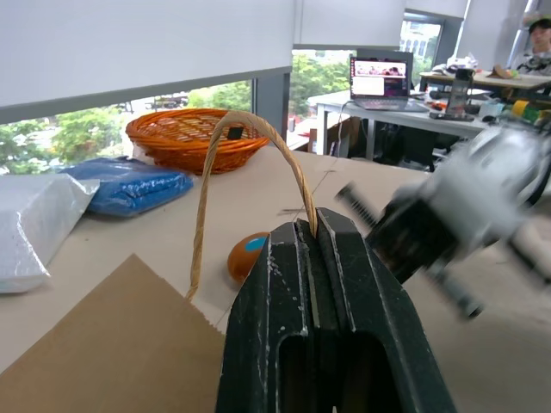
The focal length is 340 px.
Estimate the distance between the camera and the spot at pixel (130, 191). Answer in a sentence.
From the lens, the spot at pixel (130, 191) is about 449 mm away.

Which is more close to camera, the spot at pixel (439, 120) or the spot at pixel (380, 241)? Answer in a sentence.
Of the spot at pixel (439, 120) and the spot at pixel (380, 241), nearest the camera position is the spot at pixel (380, 241).

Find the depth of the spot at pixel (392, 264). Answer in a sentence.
The range from the camera to the spot at pixel (392, 264) is 211 mm.

